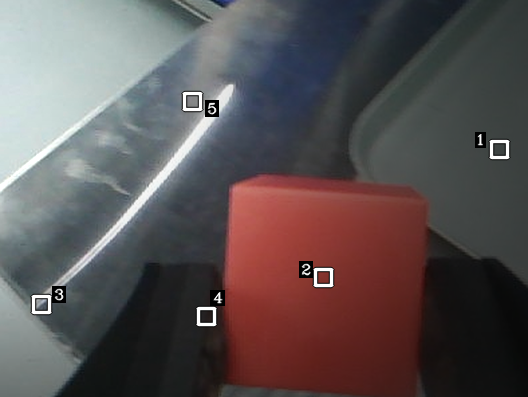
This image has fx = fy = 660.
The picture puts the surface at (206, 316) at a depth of 102 millimeters.
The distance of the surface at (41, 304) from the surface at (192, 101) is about 134 millimeters.
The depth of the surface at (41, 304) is 345 millimeters.
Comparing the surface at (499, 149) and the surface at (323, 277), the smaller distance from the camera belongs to the surface at (323, 277).
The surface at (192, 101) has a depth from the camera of 388 millimeters.
